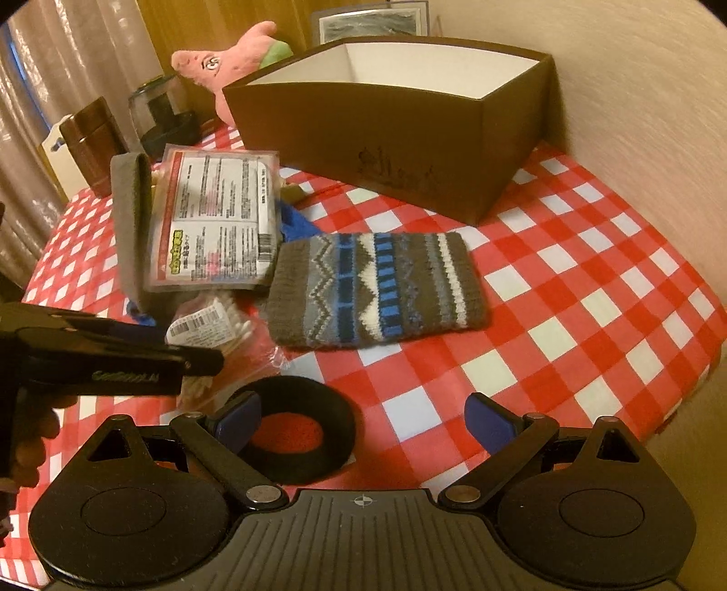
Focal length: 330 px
(1) what is distance of point x=373, y=337 to the camera
Report lengths in millimetres. Just the number.
Solution: 214
(2) From this vantage point, how far off is point x=458, y=301 (millimetres)? Just the number.
Solution: 211
(3) Where along the depth axis is point x=252, y=297, counting from the camera (millimetres)? Just the number.
Solution: 267
(4) Looking at this photo, what's the depth of point x=298, y=365 (millimetres)? Just the number.
Solution: 225
(5) How far from point x=458, y=301 is point x=298, y=365 (millimetres)? Just the number.
Solution: 114
(6) From the viewpoint of this shot, is point x=432, y=419 under 460 millimetres away? Write 1 for yes and 0 for no.
Solution: 1
